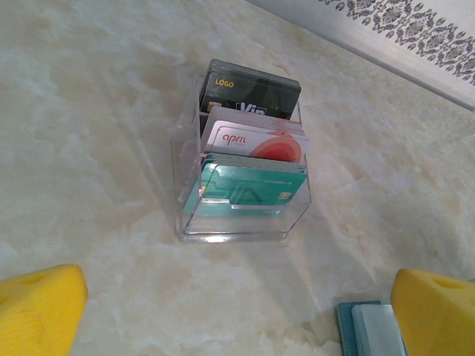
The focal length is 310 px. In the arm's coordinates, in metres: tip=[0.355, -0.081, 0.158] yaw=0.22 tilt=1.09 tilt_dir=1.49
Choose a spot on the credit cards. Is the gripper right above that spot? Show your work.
Credit cards: at (253, 164)
Going straight down, the gripper lands at: (130, 324)
Offset right in the image ≈ 0.058 m
Offset up in the image ≈ 0.108 m
Image right, in the arm's axes = (cos(yaw), sin(yaw)) = (cos(0.22), sin(0.22)) = (0.976, 0.218)
Image up, in the arm's axes = (-sin(yaw), cos(yaw)) = (-0.218, 0.976)
Move = offset right × image right + offset up × image up = 0.058 × (0.976, 0.218) + 0.108 × (-0.218, 0.976) = (0.033, 0.118) m
New position = tip + move = (0.355, -0.081) + (0.033, 0.118) = (0.388, 0.037) m
Length of the move = √(0.033² + 0.118²) = 0.123 m
Lined up (within 0.02 m)? 0.123 ≥ 0.02, so no
